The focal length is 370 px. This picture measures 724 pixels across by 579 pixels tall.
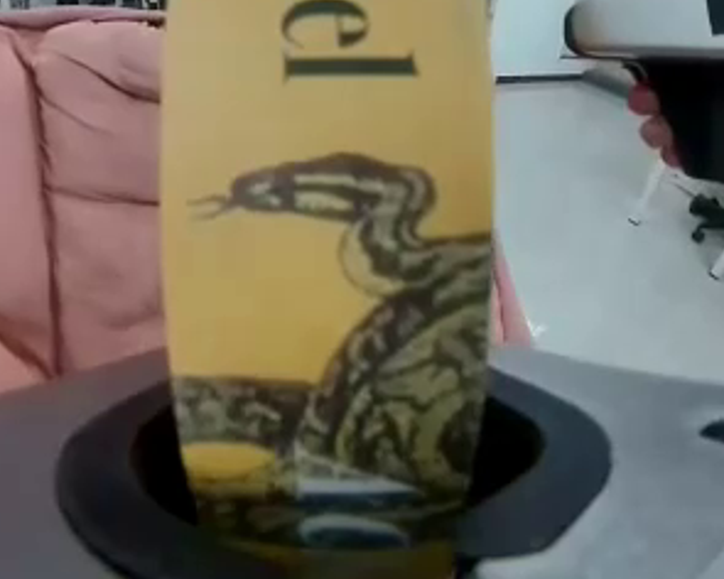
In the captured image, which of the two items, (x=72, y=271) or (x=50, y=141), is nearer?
(x=50, y=141)

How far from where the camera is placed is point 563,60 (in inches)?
147.26

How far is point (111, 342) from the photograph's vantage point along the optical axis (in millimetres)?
404

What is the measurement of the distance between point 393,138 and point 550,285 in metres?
1.575

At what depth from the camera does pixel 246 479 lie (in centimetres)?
6.3

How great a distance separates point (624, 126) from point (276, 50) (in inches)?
159.36

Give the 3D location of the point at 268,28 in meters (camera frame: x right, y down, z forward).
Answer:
(-0.012, -0.032, 0.037)

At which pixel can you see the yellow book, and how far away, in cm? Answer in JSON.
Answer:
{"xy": [327, 74], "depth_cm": 4.0}

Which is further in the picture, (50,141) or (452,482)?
(50,141)

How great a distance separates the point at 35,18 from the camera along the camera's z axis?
0.857 ft

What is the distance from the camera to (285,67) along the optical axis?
0.129 ft

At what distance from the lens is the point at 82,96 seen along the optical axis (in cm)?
31.1

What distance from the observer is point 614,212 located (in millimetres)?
1837

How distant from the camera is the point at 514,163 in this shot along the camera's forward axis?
7.056 ft

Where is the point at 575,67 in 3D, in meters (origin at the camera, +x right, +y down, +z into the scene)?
(2.959, -2.711, 3.986)

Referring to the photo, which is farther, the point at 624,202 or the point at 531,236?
the point at 624,202

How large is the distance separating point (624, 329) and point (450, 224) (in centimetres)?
157.9

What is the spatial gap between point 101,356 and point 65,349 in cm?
4.8
